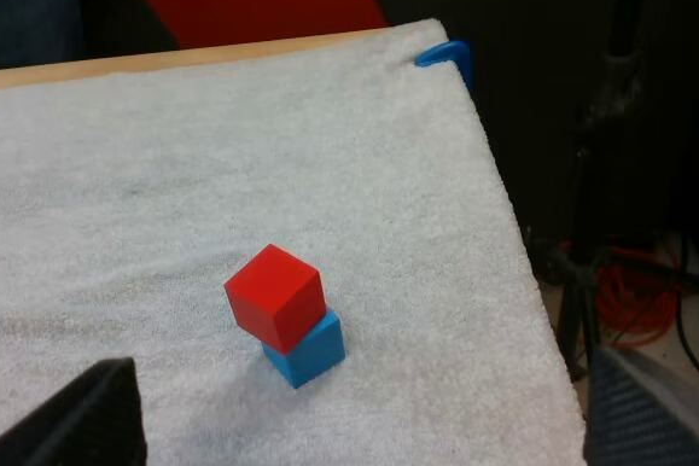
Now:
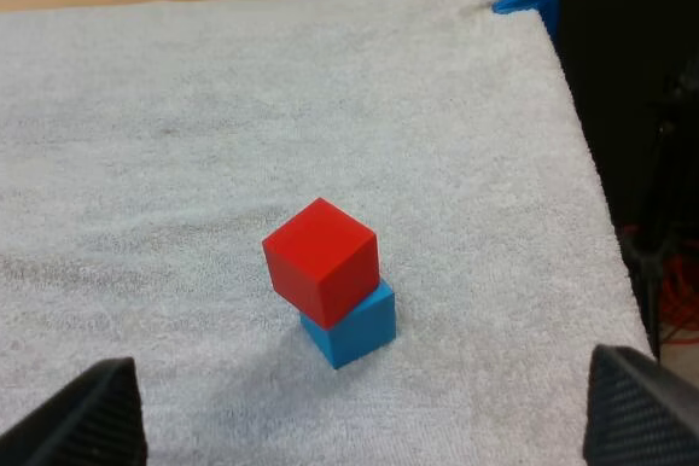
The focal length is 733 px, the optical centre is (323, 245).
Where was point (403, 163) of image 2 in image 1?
[344, 205]
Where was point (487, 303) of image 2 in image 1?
[421, 321]
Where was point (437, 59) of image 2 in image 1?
[369, 111]
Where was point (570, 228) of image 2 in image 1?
[488, 252]
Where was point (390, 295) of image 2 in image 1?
[336, 321]
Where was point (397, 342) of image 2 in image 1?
[347, 361]
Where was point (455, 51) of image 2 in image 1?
[384, 102]
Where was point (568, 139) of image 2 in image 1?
[483, 174]
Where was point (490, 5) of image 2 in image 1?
[412, 59]
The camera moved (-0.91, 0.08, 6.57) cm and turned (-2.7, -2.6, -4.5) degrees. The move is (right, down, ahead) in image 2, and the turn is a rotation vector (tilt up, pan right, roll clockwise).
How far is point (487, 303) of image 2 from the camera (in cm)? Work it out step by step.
Same point in image 1: (421, 321)
Lens distortion: small
Corrected for the turn = (421, 321) rotated by (2.7, 2.6, 4.5) degrees = (450, 295)
Shift in x = 450 − 487 = -37 px
Pixels from centre = 450 − 323 = 127 px
Depth = (focal length × move right − pixels from centre × move ahead) ÷ shift = (733 × (-0.91) − 127 × 6.57) ÷ (-37) = (-667.03 − 834.39) ÷ (-37) = -1501.42 ÷ (-37) = 40.6 cm
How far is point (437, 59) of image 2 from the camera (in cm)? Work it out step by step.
Same point in image 1: (369, 111)
Lens distortion: small
Corrected for the turn = (369, 111) rotated by (2.7, 2.6, 4.5) degrees = (415, 80)
Shift in x = 415 − 437 = -22 px
Pixels from centre = 415 − 323 = 92 px
Depth = (focal length × move right − pixels from centre × move ahead) ÷ shift = (733 × (-0.91) − 92 × 6.57) ÷ (-22) = (-667.03 − 604.44) ÷ (-22) = -1271.47 ÷ (-22) = 57.8 cm
